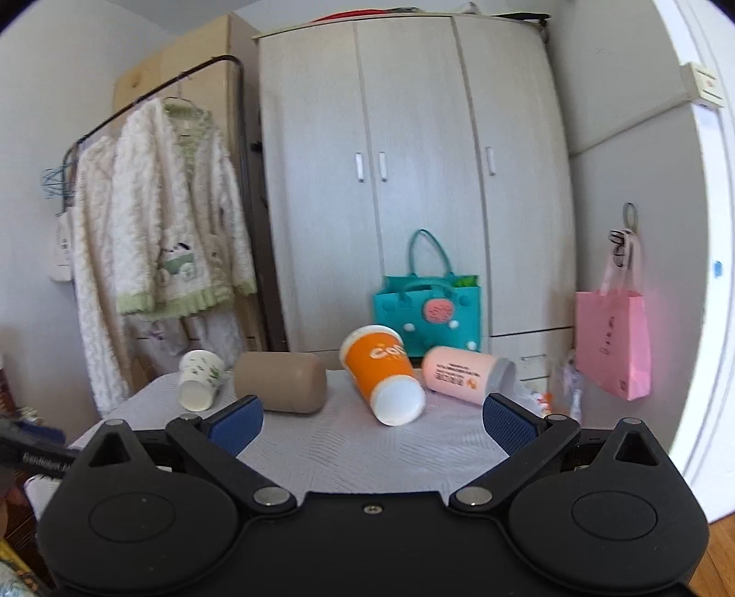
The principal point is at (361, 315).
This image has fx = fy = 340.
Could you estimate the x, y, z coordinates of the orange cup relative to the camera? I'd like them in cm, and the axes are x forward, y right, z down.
(41.8, 0.0, 4.0)
